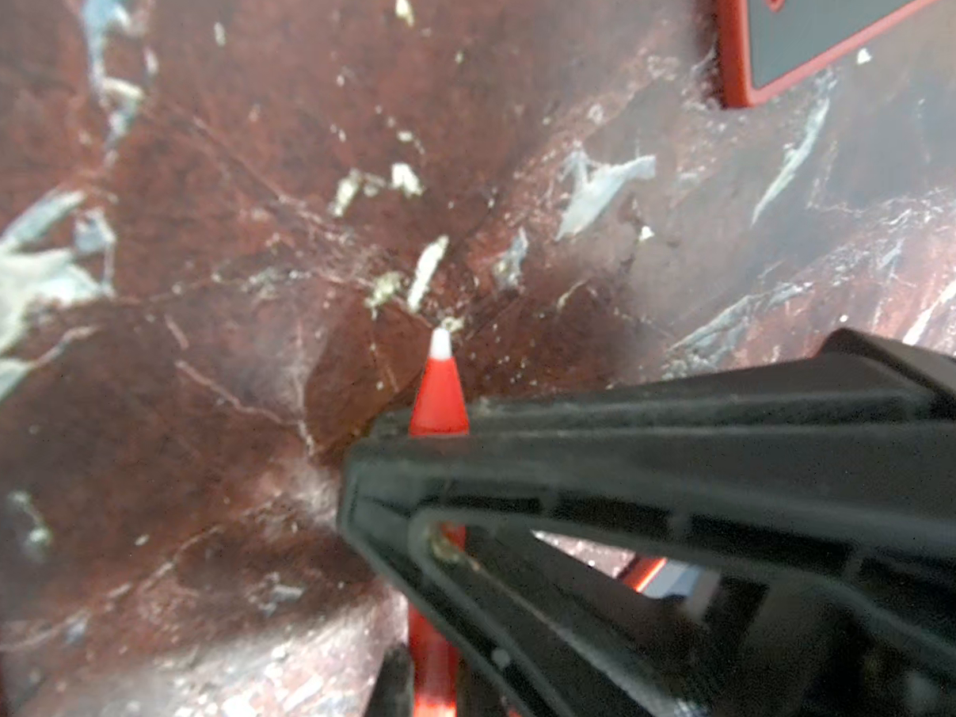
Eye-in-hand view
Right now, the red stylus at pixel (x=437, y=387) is 1.9 inches from the gripper tips.
